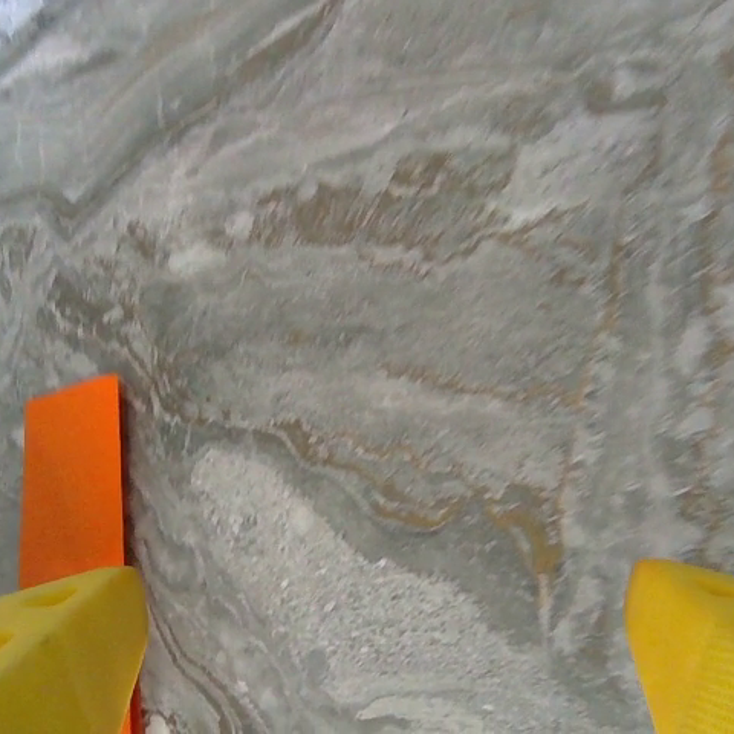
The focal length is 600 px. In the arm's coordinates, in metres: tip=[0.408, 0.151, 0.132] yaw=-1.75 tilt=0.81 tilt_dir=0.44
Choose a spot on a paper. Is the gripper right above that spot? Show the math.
Paper: at (72, 482)
Spot straight below the gripper: (570, 533)
Error right in the image ≈ -0.249 m
Error up in the image ≈ 0.020 m
Image right, in the arm's axes = (cos(yaw), sin(yaw)) = (cos(-1.75), sin(-1.75)) = (-0.178, -0.984)
Image up, in the arm's axes = (-sin(yaw), cos(yaw)) = (0.984, -0.178)
Move = error right × image right + error up × image up = -0.249 × (-0.178, -0.984) + 0.020 × (0.984, -0.178) = (0.064, 0.241) m
Goal = tip + move = (0.408, 0.151) + (0.064, 0.241) = (0.472, 0.392) m
Length of the move = √(0.064² + 0.241²) = 0.249 m
Lined up (within 0.02 m)? 0.249 ≥ 0.02, so no
